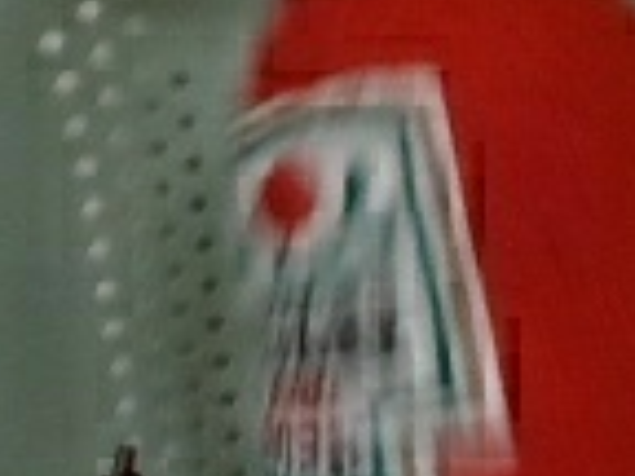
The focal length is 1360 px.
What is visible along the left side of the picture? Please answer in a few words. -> A grey-green surface with rows of dots
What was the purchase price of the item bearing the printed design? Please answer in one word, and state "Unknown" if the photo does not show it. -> Unknown
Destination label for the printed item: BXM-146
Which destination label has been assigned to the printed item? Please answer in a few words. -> Label BXM-146
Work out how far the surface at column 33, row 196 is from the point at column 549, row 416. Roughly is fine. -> 93 millimetres
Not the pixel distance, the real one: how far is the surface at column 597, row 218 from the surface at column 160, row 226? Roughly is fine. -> 71 millimetres
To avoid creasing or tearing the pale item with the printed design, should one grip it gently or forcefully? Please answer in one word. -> Gently
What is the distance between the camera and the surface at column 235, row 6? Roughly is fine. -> 230 millimetres
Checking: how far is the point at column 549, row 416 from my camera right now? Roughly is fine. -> 212 millimetres
